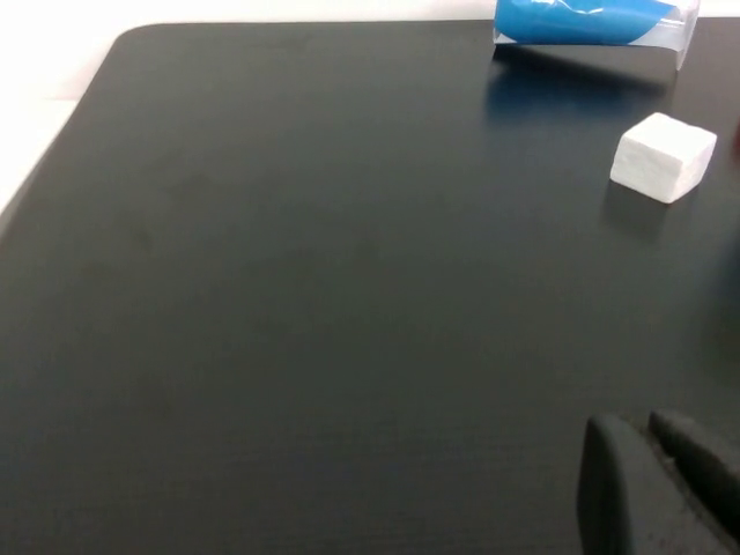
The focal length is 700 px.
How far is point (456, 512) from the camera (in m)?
0.222
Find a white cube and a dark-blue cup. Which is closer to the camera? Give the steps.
White cube: at (661, 156), depth ≈ 35.8 cm
Dark-blue cup: at (584, 19), depth ≈ 49.5 cm
Comparison: 35.8 < 49.5
Closer: white cube
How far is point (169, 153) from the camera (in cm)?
40.4
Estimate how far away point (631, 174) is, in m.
0.375
